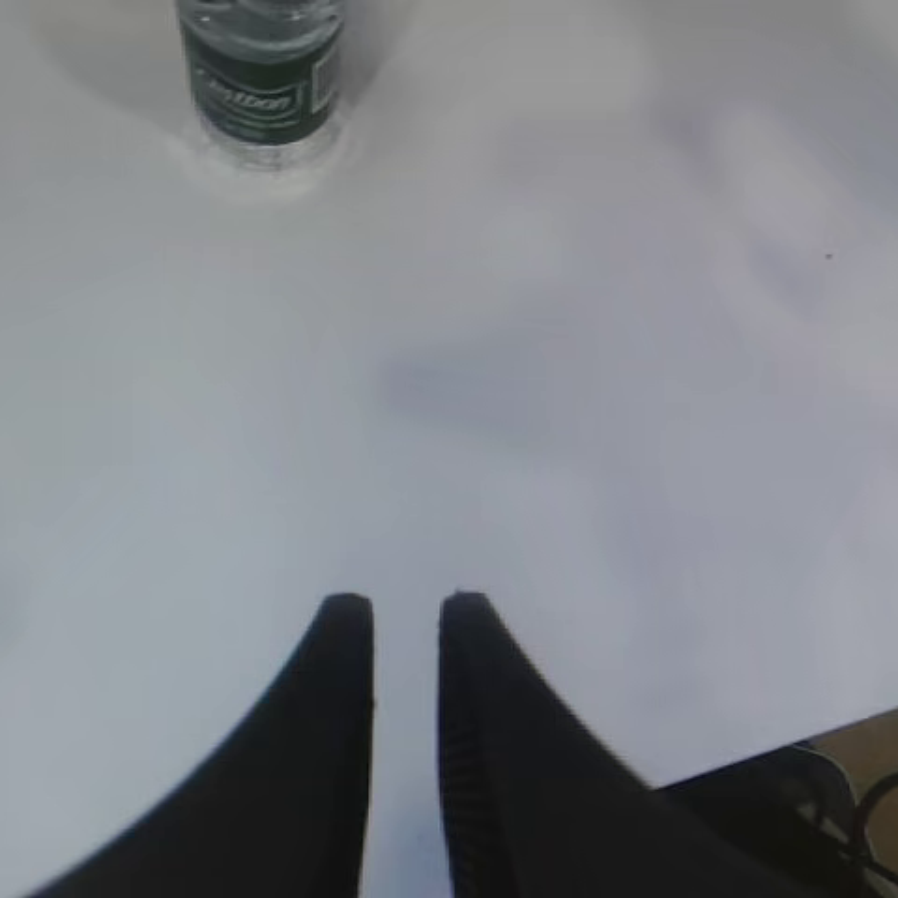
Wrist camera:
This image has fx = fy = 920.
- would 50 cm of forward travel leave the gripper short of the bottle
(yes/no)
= No.
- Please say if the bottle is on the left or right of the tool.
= left
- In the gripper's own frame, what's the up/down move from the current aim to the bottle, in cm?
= up: 7.5
